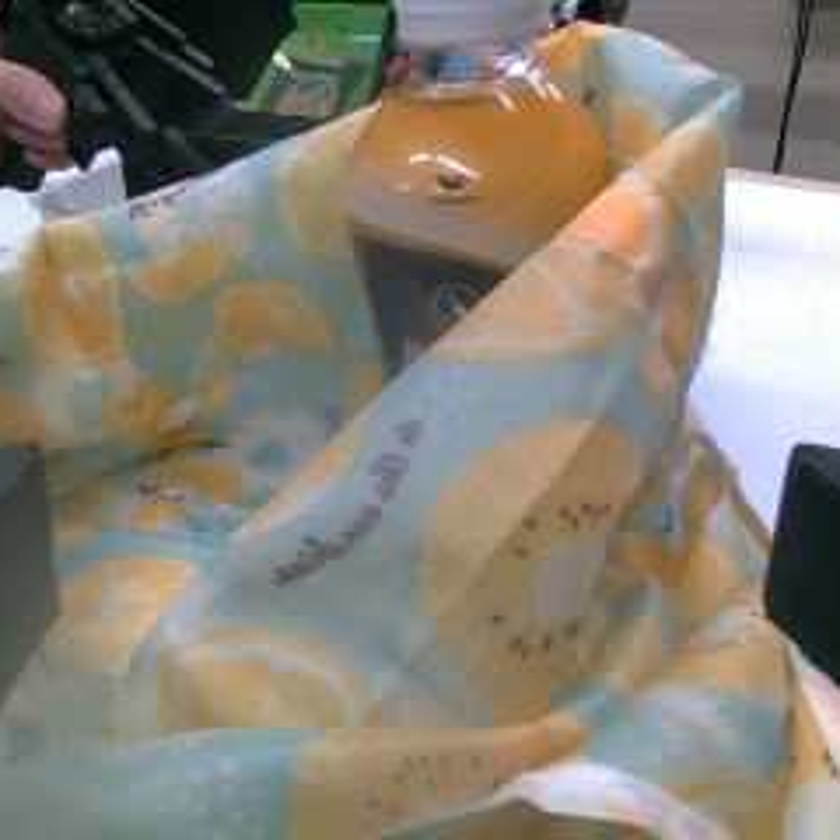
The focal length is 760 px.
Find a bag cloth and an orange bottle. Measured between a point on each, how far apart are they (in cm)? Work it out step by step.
Bag cloth: pixel (414, 631), depth ≈ 11.1 cm
Orange bottle: pixel (481, 166), depth ≈ 14.8 cm
Difference across the image ≈ 8.2 cm
Depth difference = 14.8 - 11.1 = 3.7 cm
Straight-line distance = sqrt(difference across the image^2 + depth difference^2) = sqrt(8.2^2 + 3.7^2) = 9.0 cm
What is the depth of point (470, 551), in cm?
11.1
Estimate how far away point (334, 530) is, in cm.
11.7
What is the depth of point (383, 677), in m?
0.111
